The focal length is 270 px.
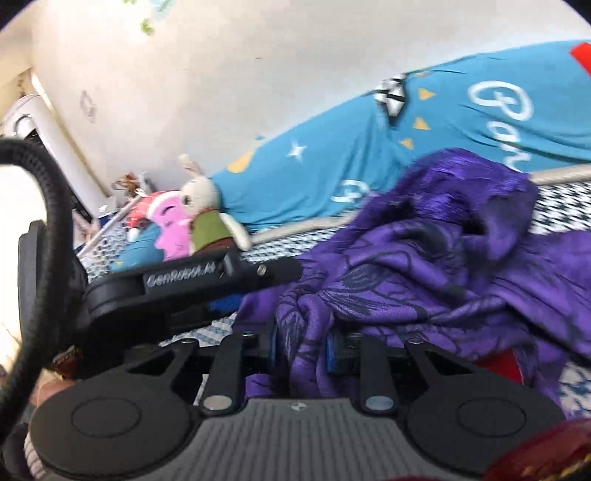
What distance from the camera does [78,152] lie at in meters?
1.199

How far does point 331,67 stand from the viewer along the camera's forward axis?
42.3 cm

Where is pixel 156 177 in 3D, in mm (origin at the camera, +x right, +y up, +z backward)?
(-580, 319, -979)

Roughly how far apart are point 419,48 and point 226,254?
45.2 cm

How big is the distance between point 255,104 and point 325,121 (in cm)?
23.4

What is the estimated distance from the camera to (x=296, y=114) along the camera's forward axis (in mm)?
536

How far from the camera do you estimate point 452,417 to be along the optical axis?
0.046 m

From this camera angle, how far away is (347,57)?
0.396 meters

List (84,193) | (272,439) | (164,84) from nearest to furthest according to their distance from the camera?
1. (272,439)
2. (164,84)
3. (84,193)

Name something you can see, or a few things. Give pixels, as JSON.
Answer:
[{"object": "purple garment", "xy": [424, 266]}]

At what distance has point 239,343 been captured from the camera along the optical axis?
0.288ft

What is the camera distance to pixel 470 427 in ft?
0.135

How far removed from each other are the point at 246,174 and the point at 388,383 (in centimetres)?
58.2

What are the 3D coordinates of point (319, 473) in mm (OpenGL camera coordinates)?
(4, -37, -37)

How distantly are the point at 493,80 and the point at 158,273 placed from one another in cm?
41.0

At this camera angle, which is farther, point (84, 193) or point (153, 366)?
point (84, 193)

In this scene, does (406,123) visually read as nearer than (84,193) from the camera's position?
Yes

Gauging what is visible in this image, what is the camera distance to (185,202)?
0.617 m
